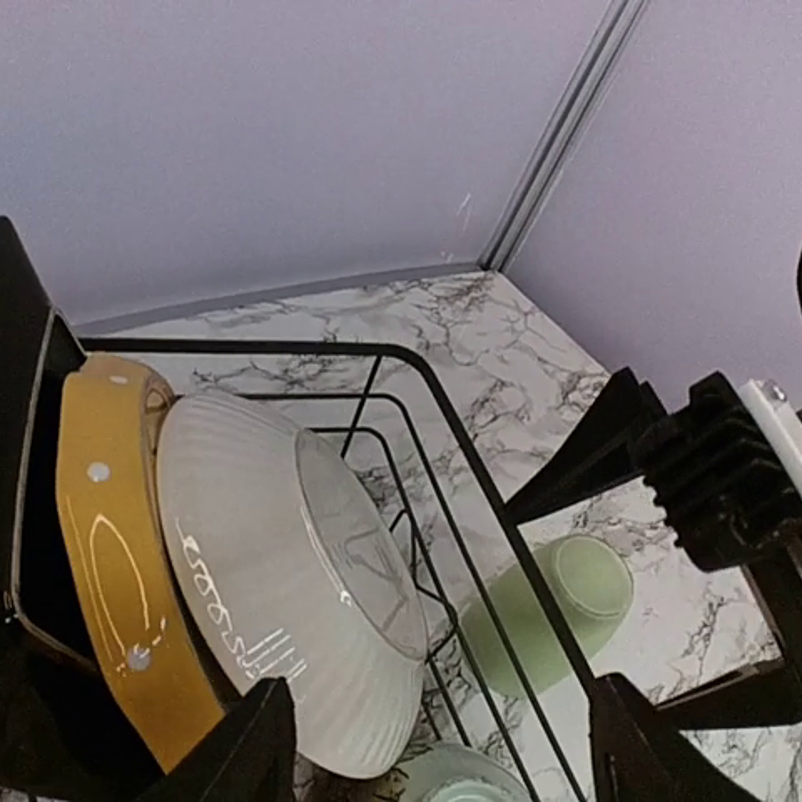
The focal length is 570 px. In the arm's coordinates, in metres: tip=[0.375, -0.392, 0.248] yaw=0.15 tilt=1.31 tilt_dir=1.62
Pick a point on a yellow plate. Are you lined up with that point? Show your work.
Yellow plate: at (116, 401)
Where the gripper would land if it went straight down: below the image
Gap right in the image ≈ -0.098 m
Gap up in the image ≈ 0.093 m
Image right, in the arm's axes = (cos(yaw), sin(yaw)) = (cos(0.15), sin(0.15)) = (0.989, 0.149)
Image up, in the arm's axes = (-sin(yaw), cos(yaw)) = (-0.149, 0.989)
Move = gap right × image right + gap up × image up = -0.098 × (0.989, 0.149) + 0.093 × (-0.149, 0.989) = (-0.111, 0.077) m
New position = tip + move = (0.375, -0.392) + (-0.111, 0.077) = (0.264, -0.315) m
Distance to move = √((-0.111)² + 0.077²) = 0.135 m
Lined up (within 0.02 m)? 0.135 ≥ 0.02, so no
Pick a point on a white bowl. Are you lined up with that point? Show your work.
White bowl: at (298, 588)
Where the gripper would land if it went straight down: below the image
Gap right in the image ≈ -0.021 m
Gap up in the image ≈ 0.067 m
Image right, in the arm's axes = (cos(yaw), sin(yaw)) = (cos(0.15), sin(0.15)) = (0.989, 0.149)
Image up, in the arm's axes = (-sin(yaw), cos(yaw)) = (-0.149, 0.989)
Move = gap right × image right + gap up × image up = -0.021 × (0.989, 0.149) + 0.067 × (-0.149, 0.989) = (-0.031, 0.063) m
New position = tip + move = (0.375, -0.392) + (-0.031, 0.063) = (0.344, -0.329) m
Distance to move = √((-0.031)² + 0.063²) = 0.070 m
Lined up (within 0.02 m)? 0.070 ≥ 0.02, so no
